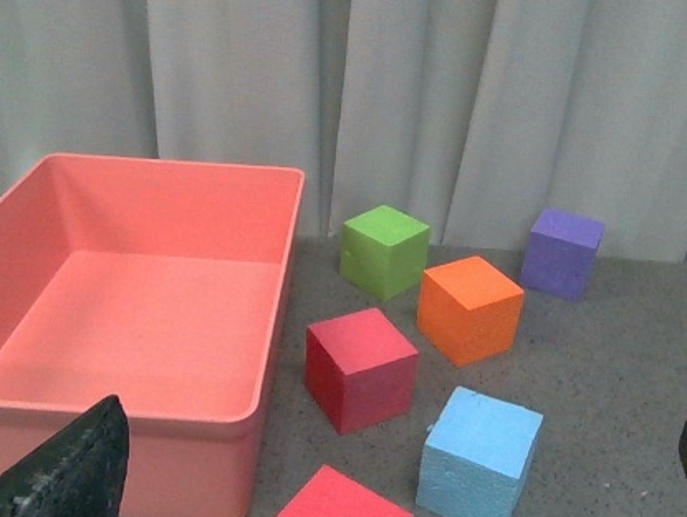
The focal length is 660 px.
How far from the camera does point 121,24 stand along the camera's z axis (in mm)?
637

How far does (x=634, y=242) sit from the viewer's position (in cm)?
71.5

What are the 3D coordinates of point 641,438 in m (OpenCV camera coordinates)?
(0.224, 0.135, 0.488)

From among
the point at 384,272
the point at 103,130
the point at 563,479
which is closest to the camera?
the point at 563,479

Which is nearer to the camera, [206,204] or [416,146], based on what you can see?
[206,204]

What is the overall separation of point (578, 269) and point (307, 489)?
0.385 m

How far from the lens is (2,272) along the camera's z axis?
1.734ft

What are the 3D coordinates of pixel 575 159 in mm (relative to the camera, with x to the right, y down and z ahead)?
(236, -100, 681)

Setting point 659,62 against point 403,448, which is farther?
point 659,62

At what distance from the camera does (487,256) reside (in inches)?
27.86

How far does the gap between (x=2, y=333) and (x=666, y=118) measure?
62.8 centimetres

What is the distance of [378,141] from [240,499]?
0.391 m

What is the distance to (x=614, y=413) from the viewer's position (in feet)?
1.673

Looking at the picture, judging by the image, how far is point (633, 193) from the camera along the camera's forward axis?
0.686 meters

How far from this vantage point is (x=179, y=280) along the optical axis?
2.048 ft

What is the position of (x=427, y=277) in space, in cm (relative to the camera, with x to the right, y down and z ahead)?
(7.1, 1.6, 55.7)

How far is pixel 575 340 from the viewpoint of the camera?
23.23 inches

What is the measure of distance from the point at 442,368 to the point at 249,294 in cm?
19.3

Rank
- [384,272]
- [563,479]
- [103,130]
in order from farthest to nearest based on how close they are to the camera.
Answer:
1. [103,130]
2. [384,272]
3. [563,479]

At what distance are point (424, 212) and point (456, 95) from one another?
128 millimetres

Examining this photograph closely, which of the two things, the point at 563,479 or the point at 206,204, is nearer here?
the point at 563,479

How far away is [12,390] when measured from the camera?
0.485 m

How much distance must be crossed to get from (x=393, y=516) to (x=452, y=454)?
6.2 cm
